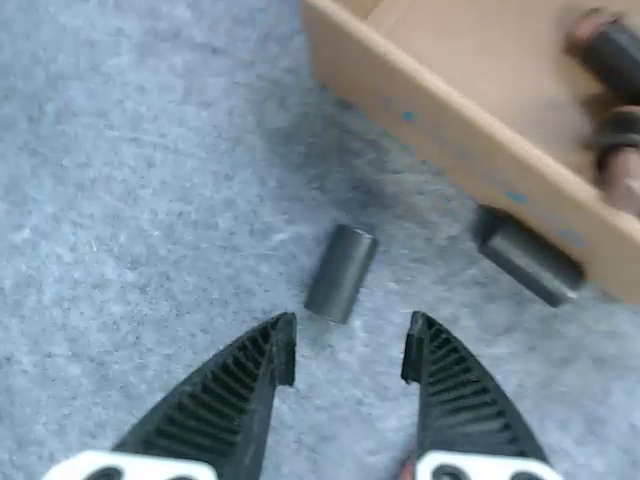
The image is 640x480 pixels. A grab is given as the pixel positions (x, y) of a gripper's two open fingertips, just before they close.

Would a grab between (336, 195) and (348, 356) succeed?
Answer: Yes

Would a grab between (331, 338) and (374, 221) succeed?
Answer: Yes

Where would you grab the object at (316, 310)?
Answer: [[293, 255], [390, 294]]

